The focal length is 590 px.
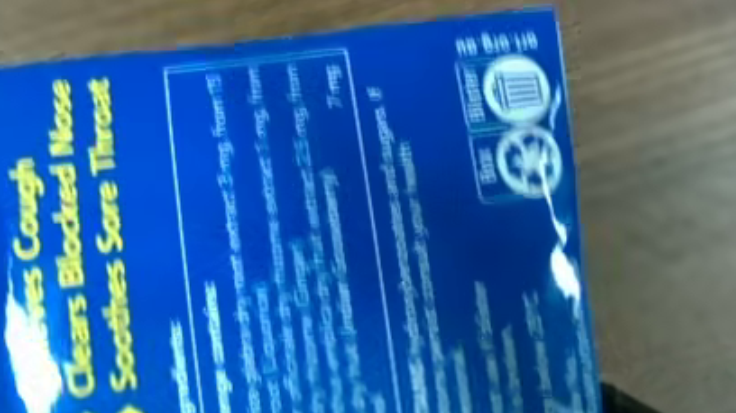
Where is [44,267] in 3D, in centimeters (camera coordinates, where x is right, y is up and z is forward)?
(-4.0, -0.8, 6.7)

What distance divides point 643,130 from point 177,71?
90mm

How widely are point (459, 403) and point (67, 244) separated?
52mm

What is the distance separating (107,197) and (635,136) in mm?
98

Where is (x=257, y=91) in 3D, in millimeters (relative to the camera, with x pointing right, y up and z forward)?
(-14, 15, 74)

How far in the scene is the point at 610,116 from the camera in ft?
0.390

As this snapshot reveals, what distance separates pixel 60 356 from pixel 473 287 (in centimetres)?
5.2

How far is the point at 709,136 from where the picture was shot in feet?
0.400

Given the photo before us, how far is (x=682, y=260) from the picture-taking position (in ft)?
0.393

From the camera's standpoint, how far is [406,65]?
7.7cm

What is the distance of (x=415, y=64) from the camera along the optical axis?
0.077 metres

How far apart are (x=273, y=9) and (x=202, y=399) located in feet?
0.239

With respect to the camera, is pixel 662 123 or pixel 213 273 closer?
pixel 213 273

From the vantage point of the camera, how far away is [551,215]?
3.06 inches

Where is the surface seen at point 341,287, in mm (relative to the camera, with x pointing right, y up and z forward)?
(-3, -10, 73)

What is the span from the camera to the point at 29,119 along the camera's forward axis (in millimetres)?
69

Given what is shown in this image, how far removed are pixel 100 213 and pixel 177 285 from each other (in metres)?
0.013

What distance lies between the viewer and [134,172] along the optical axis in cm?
7.0

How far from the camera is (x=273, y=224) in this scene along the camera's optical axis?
7.2cm

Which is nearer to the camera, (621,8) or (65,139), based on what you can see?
(65,139)
